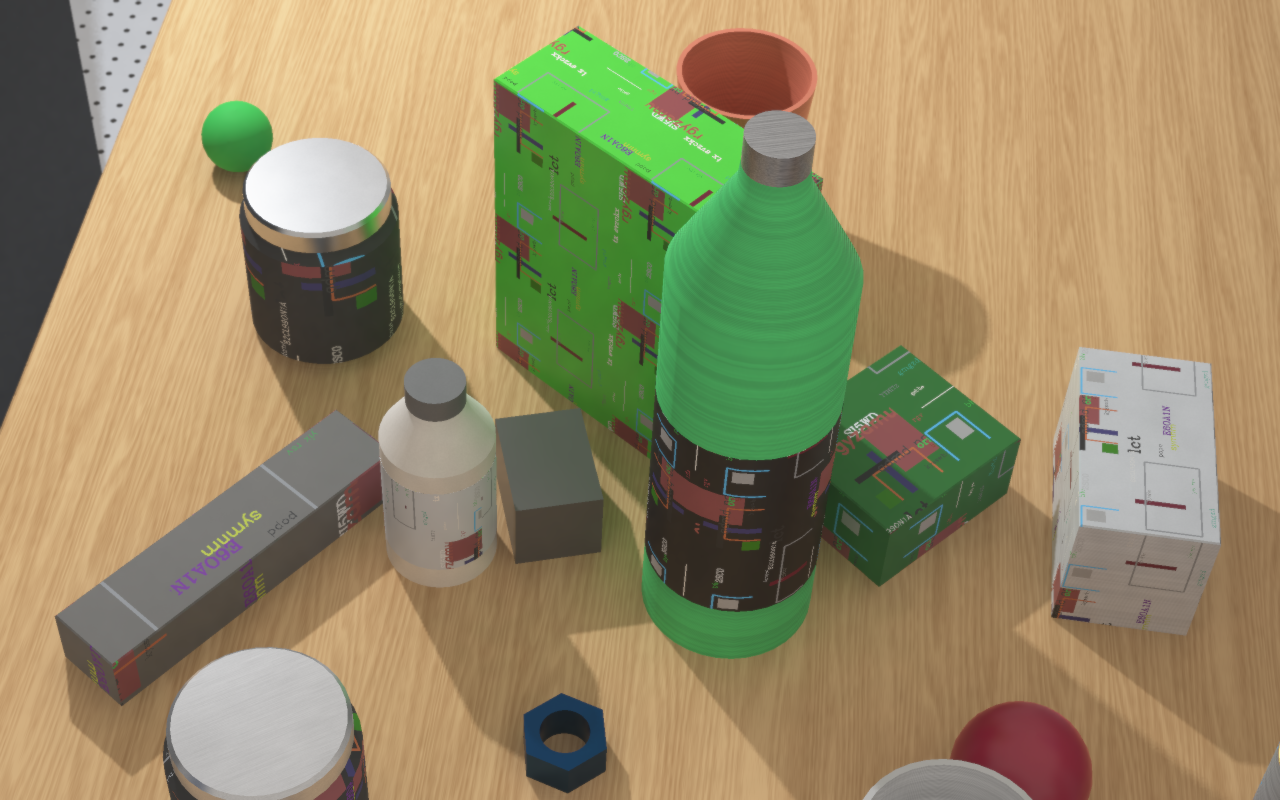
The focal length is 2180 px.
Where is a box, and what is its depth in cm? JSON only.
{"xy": [910, 465], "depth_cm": 113.2}
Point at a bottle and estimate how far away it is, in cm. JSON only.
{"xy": [438, 478], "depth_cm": 106.0}
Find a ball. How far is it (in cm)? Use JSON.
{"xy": [236, 135], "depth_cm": 129.7}
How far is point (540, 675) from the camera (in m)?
1.09
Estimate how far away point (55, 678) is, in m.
1.08
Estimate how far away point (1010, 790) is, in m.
0.97
